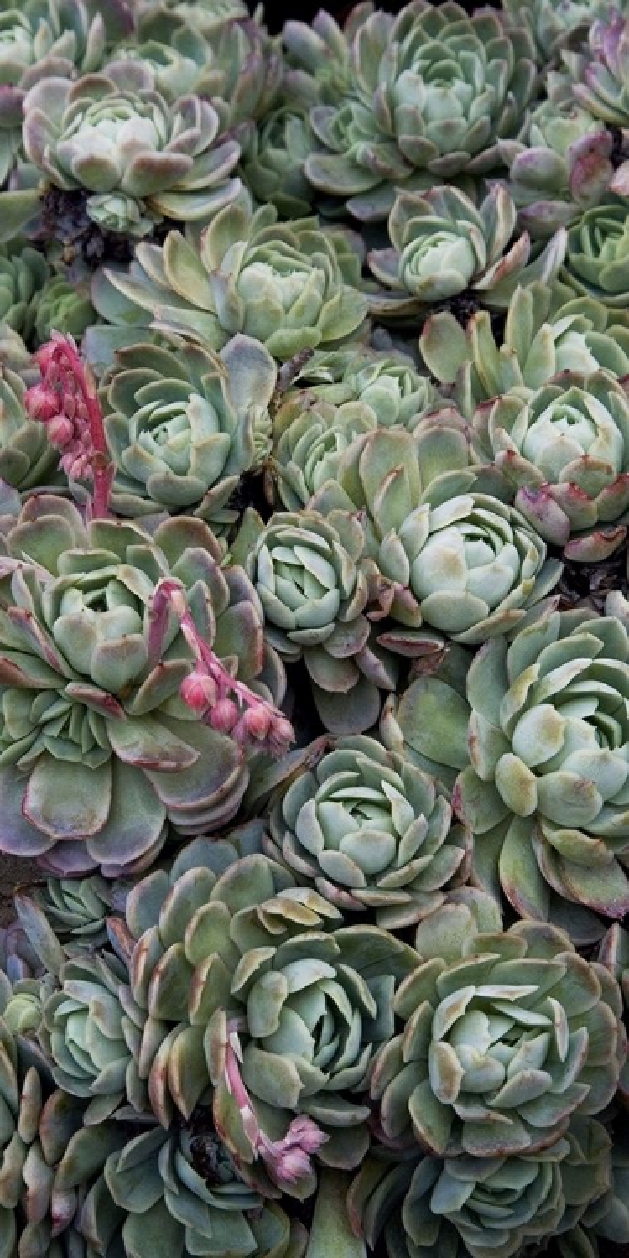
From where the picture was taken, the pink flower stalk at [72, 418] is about seventy-one centimetres away.
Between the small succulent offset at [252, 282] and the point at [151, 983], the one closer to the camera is the point at [151, 983].
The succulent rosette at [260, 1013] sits sixty-six centimetres from the camera.
